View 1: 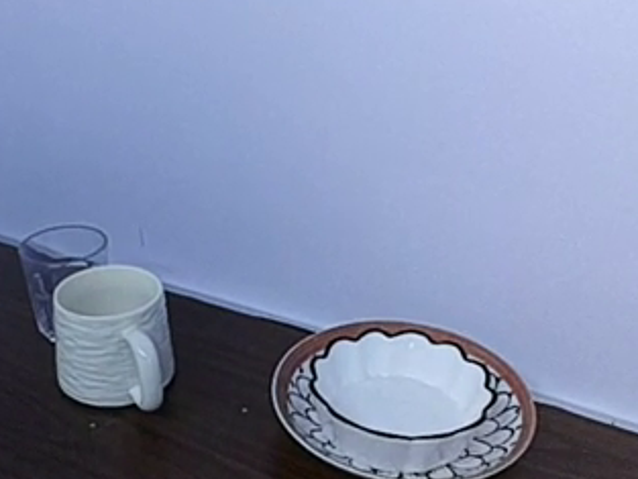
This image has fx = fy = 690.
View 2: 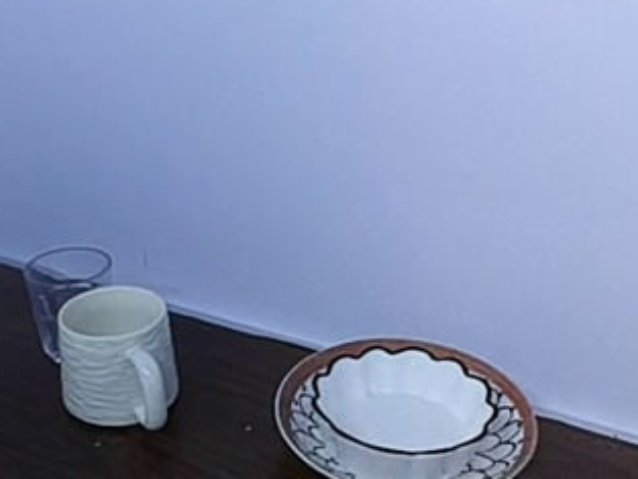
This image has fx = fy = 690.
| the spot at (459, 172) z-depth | 58.1 cm |
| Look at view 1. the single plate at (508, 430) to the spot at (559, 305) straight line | 14.2 cm |
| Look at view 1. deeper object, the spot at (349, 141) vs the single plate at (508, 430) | the spot at (349, 141) |
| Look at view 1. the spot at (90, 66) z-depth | 69.5 cm |
